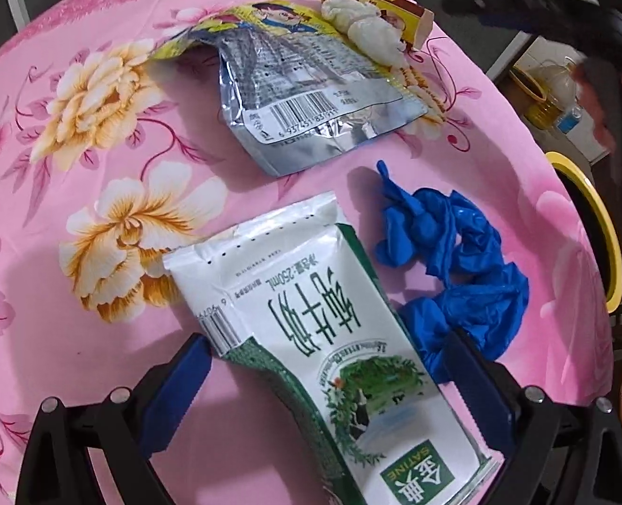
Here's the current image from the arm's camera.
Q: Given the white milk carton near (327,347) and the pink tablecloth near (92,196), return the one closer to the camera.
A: The white milk carton.
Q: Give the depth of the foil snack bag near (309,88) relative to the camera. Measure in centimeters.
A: ~16.1 cm.
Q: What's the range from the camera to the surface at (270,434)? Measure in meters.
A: ~0.111 m.
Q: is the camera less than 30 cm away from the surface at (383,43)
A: Yes.
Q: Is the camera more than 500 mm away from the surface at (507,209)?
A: No.
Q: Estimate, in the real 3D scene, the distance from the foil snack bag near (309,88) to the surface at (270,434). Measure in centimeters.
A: ~19.2 cm.
